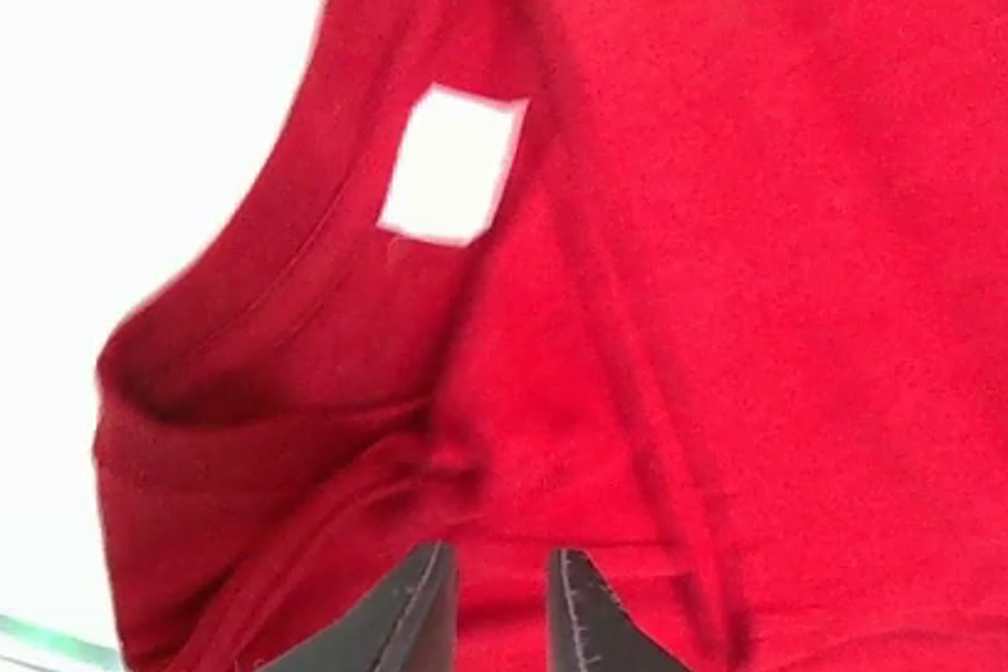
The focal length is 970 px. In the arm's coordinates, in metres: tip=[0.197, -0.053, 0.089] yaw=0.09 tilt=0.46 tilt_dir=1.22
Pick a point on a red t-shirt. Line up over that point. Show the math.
Red t-shirt: at (893, 307)
Spot straight below the gripper: (440, 380)
Error right in the image: about 0.108 m
Error up in the image: about 0.009 m
Image right, in the arm's axes = (cos(yaw), sin(yaw)) = (cos(0.09), sin(0.09)) = (0.996, 0.090)
Image up, in the arm's axes = (-sin(yaw), cos(yaw)) = (-0.090, 0.996)
Move = error right * image right + error up * image up = 0.108 * (0.996, 0.090) + 0.009 * (-0.090, 0.996) = (0.107, 0.019) m
Target = tip + move = (0.197, -0.053) + (0.107, 0.019) = (0.304, -0.034) m
Distance to move = sqrt(0.107^2 + 0.019^2) = 0.109 m
Lined up before the move (within 0.02 m)? 0.109 >= 0.02, so no
